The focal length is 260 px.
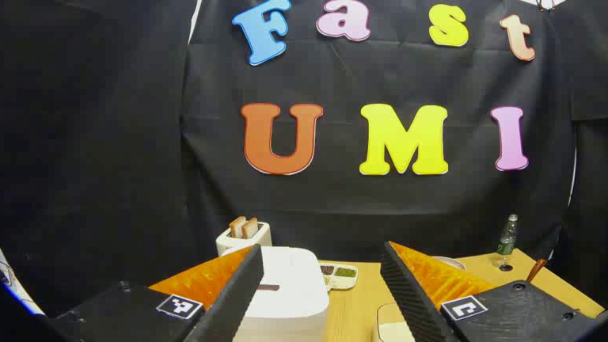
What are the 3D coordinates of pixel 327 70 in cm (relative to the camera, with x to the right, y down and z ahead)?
(8.3, -42.9, 88.3)

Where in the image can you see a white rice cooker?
(282, 299)

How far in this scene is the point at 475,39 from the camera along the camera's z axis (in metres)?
0.737

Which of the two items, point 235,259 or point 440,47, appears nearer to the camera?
point 235,259

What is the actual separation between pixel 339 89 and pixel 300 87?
148 mm

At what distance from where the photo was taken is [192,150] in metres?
0.950

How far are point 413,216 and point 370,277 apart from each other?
0.317 meters

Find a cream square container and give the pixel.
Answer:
(393,331)

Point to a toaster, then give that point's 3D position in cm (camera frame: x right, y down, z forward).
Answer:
(244, 236), at (-17.5, 21.8, 69.9)

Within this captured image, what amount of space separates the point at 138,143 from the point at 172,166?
181mm

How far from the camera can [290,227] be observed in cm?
96.2

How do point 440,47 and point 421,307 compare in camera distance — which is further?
point 440,47

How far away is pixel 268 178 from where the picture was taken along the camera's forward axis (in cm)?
94.9

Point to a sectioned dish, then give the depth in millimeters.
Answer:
(340,275), 742 millimeters

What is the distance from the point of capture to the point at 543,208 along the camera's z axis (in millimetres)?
743

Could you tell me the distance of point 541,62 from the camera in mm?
646

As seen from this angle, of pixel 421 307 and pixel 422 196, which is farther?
pixel 422 196

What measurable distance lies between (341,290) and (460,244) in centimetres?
55.2

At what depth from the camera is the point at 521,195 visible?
2.517 feet

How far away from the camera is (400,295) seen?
10.9 cm

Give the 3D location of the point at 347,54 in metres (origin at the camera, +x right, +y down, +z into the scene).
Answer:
(0.162, -0.506, 0.861)
